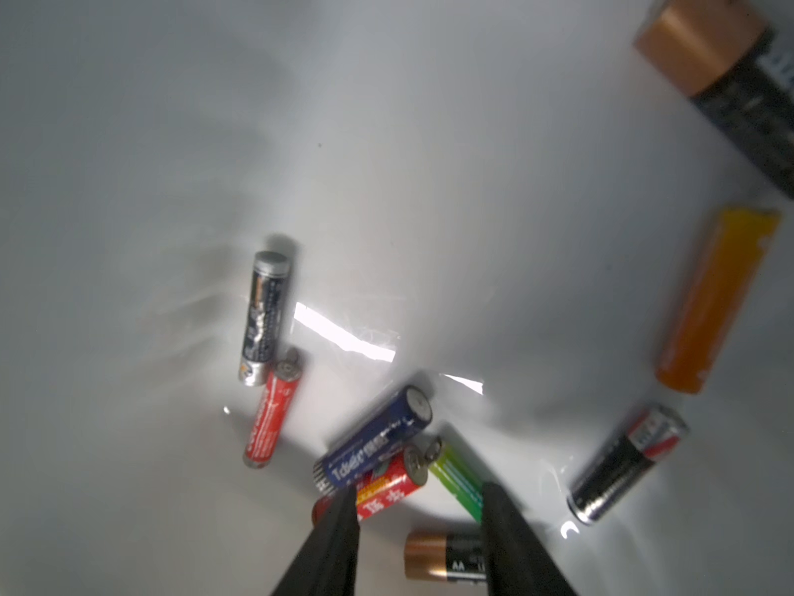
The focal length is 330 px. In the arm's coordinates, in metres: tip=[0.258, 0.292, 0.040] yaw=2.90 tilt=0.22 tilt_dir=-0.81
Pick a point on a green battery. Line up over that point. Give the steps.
Green battery: at (461, 481)
Going straight down, the gripper lands at: (423, 436)
Gap right in the image ≈ 0.013 m
Gap up in the image ≈ -0.010 m
Image right, in the arm's axes = (cos(yaw), sin(yaw)) = (cos(2.90), sin(2.90)) = (-0.971, 0.239)
Image up, in the arm's axes = (-sin(yaw), cos(yaw)) = (-0.239, -0.971)
Move = gap right * image right + gap up * image up = 0.013 * (-0.971, 0.239) + (-0.010) * (-0.239, -0.971) = (-0.010, 0.013) m
Goal = tip + move = (0.258, 0.292) + (-0.010, 0.013) = (0.248, 0.305) m
Length of the move = sqrt((-0.010)^2 + 0.013^2) = 0.016 m
Lined up before the move (within 0.02 m)? 0.016 < 0.02, so yes
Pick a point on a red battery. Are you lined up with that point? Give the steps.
Red battery: at (285, 375)
Going straight down, the gripper lands at: (423, 436)
Gap right in the image ≈ -0.047 m
Gap up in the image ≈ 0.021 m
Image right, in the arm's axes = (cos(yaw), sin(yaw)) = (cos(2.90), sin(2.90)) = (-0.971, 0.239)
Image up, in the arm's axes = (-sin(yaw), cos(yaw)) = (-0.239, -0.971)
Move = gap right * image right + gap up * image up = -0.047 * (-0.971, 0.239) + 0.021 * (-0.239, -0.971) = (0.041, -0.032) m
Goal = tip + move = (0.258, 0.292) + (0.041, -0.032) = (0.299, 0.260) m
Length of the move = sqrt(0.041^2 + (-0.032)^2) = 0.052 m
Lined up (within 0.02 m)? 0.052 >= 0.02, so no
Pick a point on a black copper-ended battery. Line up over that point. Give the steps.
Black copper-ended battery: at (712, 44)
Going straight down, the gripper lands at: (423, 436)
Gap right in the image ≈ 0.054 m
Gap up in the image ≈ 0.102 m
Image right, in the arm's axes = (cos(yaw), sin(yaw)) = (cos(2.90), sin(2.90)) = (-0.971, 0.239)
Image up, in the arm's axes = (-sin(yaw), cos(yaw)) = (-0.239, -0.971)
Move = gap right * image right + gap up * image up = 0.054 * (-0.971, 0.239) + 0.102 * (-0.239, -0.971) = (-0.077, -0.086) m
Goal = tip + move = (0.258, 0.292) + (-0.077, -0.086) = (0.181, 0.206) m
Length of the move = sqrt((-0.077)^2 + (-0.086)^2) = 0.115 m
Lined up before the move (within 0.02 m)? 0.115 >= 0.02, so no
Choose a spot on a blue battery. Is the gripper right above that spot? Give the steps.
Blue battery: at (378, 439)
Going straight down, the gripper lands at: (423, 436)
Gap right in the image ≈ -0.015 m
Gap up in the image ≈ 0.005 m
Image right, in the arm's axes = (cos(yaw), sin(yaw)) = (cos(2.90), sin(2.90)) = (-0.971, 0.239)
Image up, in the arm's axes = (-sin(yaw), cos(yaw)) = (-0.239, -0.971)
Move = gap right * image right + gap up * image up = -0.015 * (-0.971, 0.239) + 0.005 * (-0.239, -0.971) = (0.013, -0.008) m
Goal = tip + move = (0.258, 0.292) + (0.013, -0.008) = (0.271, 0.284) m
Length of the move = sqrt(0.013^2 + (-0.008)^2) = 0.015 m
Lined up (within 0.02 m)? 0.015 < 0.02, so yes
